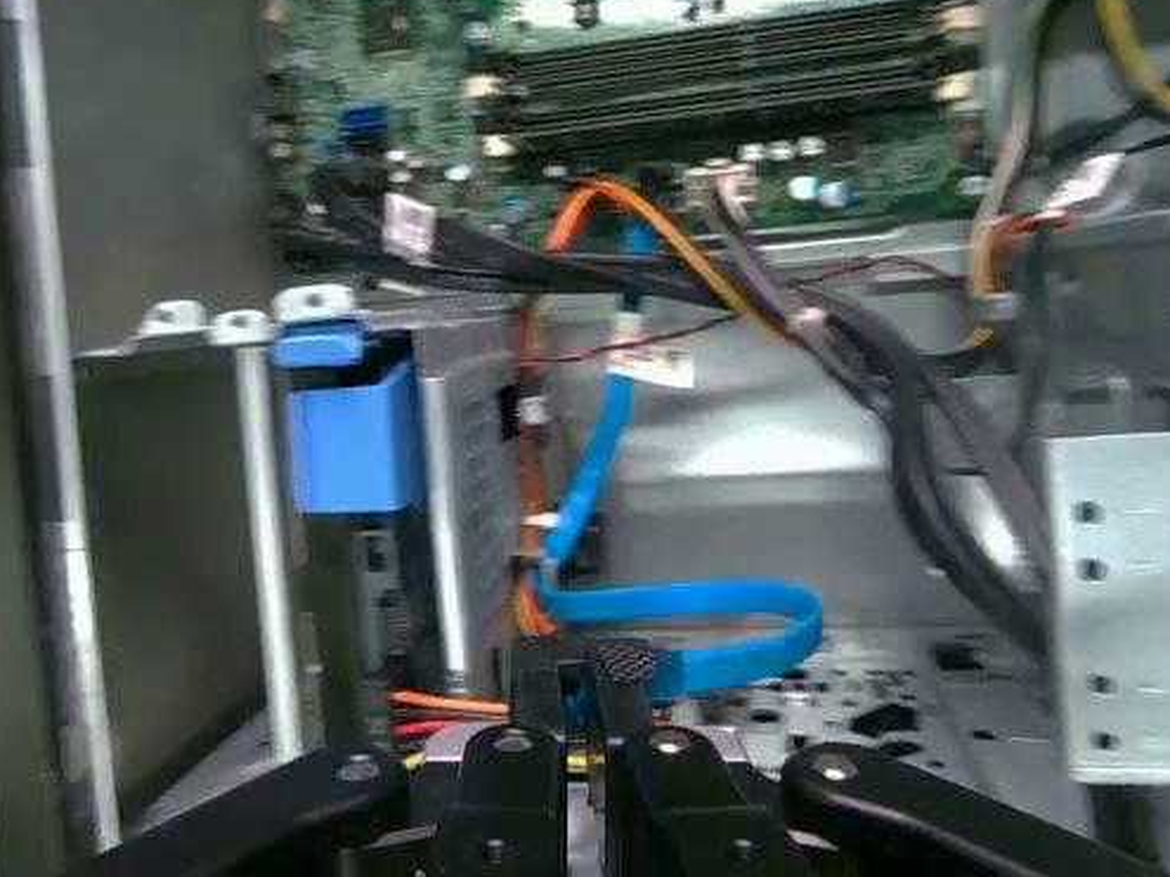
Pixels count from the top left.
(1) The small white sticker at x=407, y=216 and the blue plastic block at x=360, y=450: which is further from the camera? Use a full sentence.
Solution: Of the small white sticker at x=407, y=216 and the blue plastic block at x=360, y=450, the camera is farther from the small white sticker.
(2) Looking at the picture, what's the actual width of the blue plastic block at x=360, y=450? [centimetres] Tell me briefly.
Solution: The blue plastic block at x=360, y=450 is roughly 2.7 cm across.
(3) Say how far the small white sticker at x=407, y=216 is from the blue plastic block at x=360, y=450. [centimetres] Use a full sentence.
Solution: Measured in 3D, the distance from the small white sticker at x=407, y=216 to the blue plastic block at x=360, y=450 is 8.8 cm.
